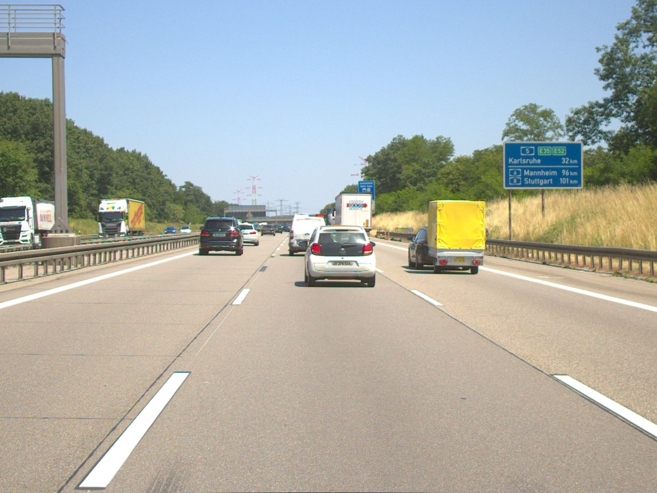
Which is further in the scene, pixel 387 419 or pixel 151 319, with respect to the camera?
pixel 151 319

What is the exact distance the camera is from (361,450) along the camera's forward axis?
920 cm

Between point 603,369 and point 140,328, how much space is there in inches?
272

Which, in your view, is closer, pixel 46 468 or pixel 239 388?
pixel 46 468

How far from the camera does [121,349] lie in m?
15.9

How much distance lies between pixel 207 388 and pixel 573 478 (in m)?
4.99

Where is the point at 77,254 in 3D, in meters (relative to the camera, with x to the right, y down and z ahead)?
(-7.44, 0.24, 41.67)

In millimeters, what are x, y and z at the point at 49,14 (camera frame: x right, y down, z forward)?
(-9637, -7949, 48406)

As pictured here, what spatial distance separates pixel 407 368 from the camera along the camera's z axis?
14244 millimetres

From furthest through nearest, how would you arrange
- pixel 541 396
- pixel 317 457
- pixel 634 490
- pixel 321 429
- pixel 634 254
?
pixel 634 254 → pixel 541 396 → pixel 321 429 → pixel 317 457 → pixel 634 490

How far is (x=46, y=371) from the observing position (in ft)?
44.3

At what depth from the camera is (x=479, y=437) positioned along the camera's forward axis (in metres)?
9.78

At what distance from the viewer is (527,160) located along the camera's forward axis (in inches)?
2983

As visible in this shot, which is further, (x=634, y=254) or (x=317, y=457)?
(x=634, y=254)

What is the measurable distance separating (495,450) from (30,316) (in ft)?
42.6

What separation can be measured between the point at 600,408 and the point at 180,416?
3.39m

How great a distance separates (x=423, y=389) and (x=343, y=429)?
245cm

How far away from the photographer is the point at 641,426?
33.9 feet

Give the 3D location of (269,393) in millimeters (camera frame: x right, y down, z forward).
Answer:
(-506, 1255, 12085)

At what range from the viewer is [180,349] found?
16.1 m

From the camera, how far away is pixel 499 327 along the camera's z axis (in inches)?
789

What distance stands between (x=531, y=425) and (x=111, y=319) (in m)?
11.1

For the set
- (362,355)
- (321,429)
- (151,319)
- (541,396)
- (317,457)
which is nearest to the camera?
(317,457)
